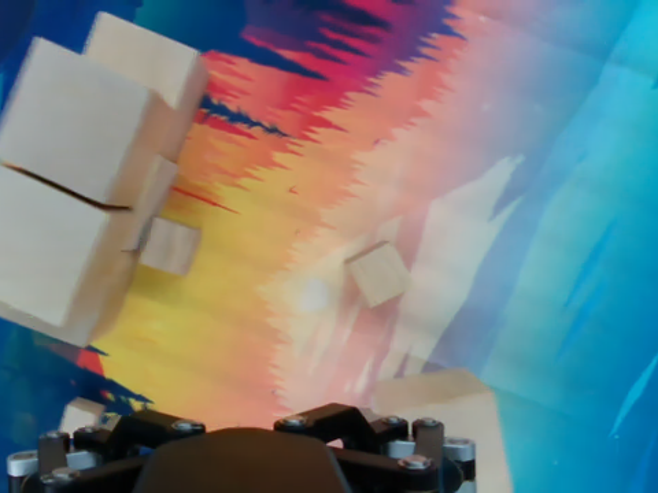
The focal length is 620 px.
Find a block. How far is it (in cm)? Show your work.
Pixel: (84, 121)
Edges: (11, 94), (154, 157)
Apparent size = √((154 − 11)² + (157 − 94)²) = 156 px
True size ≈ 7.7 cm
Distance = focal length × true size / apparent size = 620 × 7.7 / 156 = 30.6 cm
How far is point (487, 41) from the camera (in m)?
0.39
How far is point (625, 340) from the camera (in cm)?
39.6
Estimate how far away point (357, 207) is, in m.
0.40
